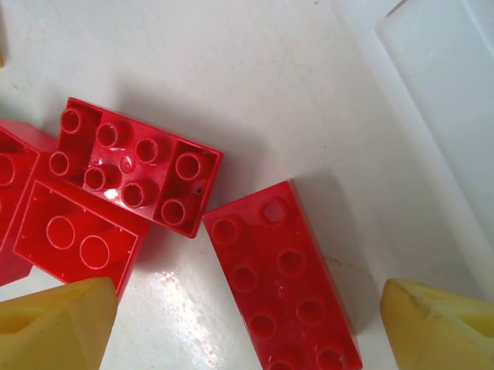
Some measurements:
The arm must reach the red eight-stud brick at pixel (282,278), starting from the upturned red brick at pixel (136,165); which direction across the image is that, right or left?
right
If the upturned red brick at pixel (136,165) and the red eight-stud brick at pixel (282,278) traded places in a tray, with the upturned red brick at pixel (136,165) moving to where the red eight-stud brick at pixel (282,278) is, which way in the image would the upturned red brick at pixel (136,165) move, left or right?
right
